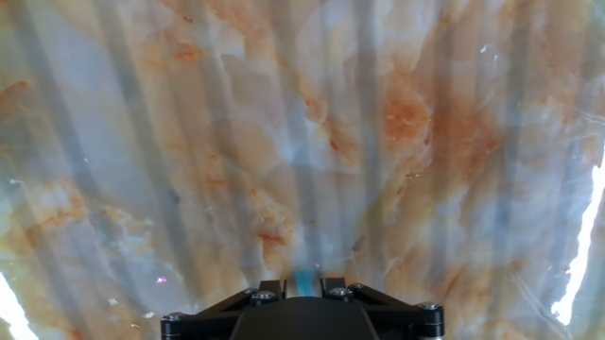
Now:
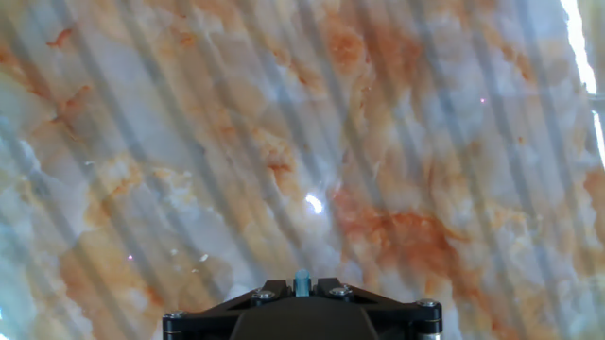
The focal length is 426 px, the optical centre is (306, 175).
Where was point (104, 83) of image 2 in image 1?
[51, 84]
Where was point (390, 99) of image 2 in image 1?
[438, 193]
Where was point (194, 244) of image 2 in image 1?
[139, 298]
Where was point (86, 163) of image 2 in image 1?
[11, 181]
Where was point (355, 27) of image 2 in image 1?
[427, 97]
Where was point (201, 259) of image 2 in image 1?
[146, 315]
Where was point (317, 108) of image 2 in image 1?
[341, 182]
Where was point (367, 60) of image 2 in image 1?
[426, 141]
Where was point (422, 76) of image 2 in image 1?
[487, 177]
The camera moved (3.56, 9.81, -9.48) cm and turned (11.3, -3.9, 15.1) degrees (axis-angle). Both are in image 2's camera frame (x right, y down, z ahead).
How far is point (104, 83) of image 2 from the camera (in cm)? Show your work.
Match in image 1: (51, 84)
Lens distortion: small
Corrected for the turn = (51, 84) rotated by (-11.3, 3.9, -15.1) degrees = (87, 233)
Shift in y = 233 - 83 = 150 px
Pixels from centre = 233 - 175 = 58 px
Depth = (focal length * move down - pixels from centre * move ahead) / shift = (426 * 9.81 - 58 * (-9.48)) / 150 = (4179.06 - (-549.84)) / 150 = 4728.9 / 150 = 31.5 cm
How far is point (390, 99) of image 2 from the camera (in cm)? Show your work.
Match in image 1: (438, 193)
Lens distortion: small
Corrected for the turn = (438, 193) rotated by (-11.3, 3.9, -15.1) degrees = (485, 238)
Shift in y = 238 - 99 = 139 px
Pixels from centre = 238 - 175 = 63 px
Depth = (focal length * move down - pixels from centre * move ahead) / shift = (426 * 9.81 - 63 * (-9.48)) / 139 = (4179.06 - (-597.24)) / 139 = 4776.3 / 139 = 34.4 cm
